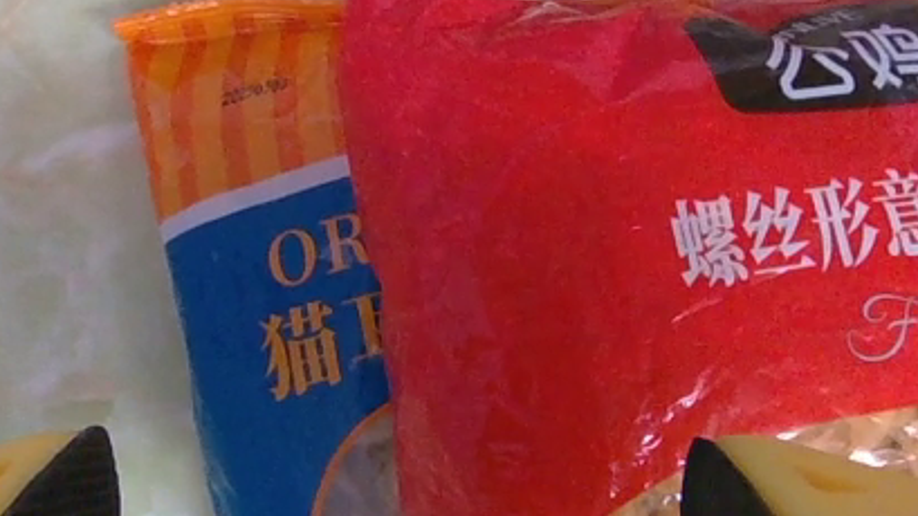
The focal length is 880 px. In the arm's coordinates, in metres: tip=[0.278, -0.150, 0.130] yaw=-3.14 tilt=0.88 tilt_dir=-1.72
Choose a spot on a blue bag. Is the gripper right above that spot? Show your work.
Blue bag: pixel (272, 465)
Spot straight below the gripper: (335, 441)
Error right in the picture ≈ -0.011 m
Error up in the picture ≈ -0.004 m
Picture right, in the arm's axes = (cos(yaw), sin(yaw)) = (cos(-3.14), sin(-3.14)) = (-1.000, -0.002)
Picture up, in the arm's axes = (-sin(yaw), cos(yaw)) = (0.002, -1.000)
Move = error right · picture right + error up · picture up = -0.011 · (-1.000, -0.002) + (-0.004) · (0.002, -1.000) = (0.011, 0.004) m
New position = tip + move = (0.278, -0.150) + (0.011, 0.004) = (0.289, -0.146) m
Length of the move = √(0.011² + 0.004²) = 0.012 m
Lined up (within 0.02 m)? 0.012 < 0.02, so yes
